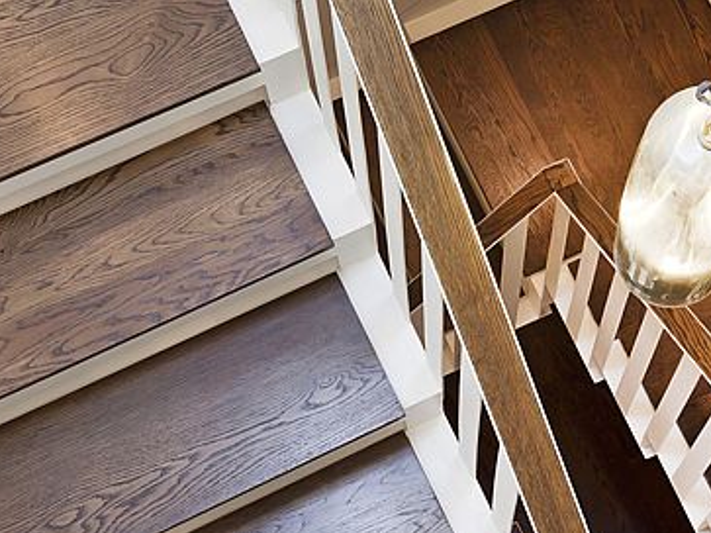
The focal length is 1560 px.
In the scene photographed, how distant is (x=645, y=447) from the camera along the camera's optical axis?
345 centimetres

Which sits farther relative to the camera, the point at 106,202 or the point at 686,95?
the point at 106,202

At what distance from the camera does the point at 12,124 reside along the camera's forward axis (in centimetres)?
275

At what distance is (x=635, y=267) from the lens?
5.31 ft

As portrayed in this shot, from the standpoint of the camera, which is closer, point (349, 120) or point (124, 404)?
point (349, 120)

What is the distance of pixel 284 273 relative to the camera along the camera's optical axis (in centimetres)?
277

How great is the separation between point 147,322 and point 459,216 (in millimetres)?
1135

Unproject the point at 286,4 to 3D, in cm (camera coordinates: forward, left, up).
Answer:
(264, 11, 44)

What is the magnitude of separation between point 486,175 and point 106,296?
1435mm

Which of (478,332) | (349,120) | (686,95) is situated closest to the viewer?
(686,95)

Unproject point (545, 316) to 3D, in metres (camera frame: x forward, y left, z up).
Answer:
(4.06, -0.50, -0.13)

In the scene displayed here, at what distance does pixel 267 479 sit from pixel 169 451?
0.19m

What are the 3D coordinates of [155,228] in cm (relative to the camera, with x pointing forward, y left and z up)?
(282, 35, 7)

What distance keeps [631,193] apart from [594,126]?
2.50 meters

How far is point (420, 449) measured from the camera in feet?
9.54

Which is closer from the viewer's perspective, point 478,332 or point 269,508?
point 478,332

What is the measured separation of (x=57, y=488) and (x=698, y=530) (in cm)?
153

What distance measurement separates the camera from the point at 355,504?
2.91 metres

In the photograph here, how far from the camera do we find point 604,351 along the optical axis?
3.47 m

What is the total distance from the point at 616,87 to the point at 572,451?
955mm

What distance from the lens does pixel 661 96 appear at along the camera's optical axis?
4034 mm

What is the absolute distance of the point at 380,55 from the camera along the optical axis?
1.77 m

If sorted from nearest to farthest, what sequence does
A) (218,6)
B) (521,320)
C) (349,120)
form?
1. (349,120)
2. (218,6)
3. (521,320)
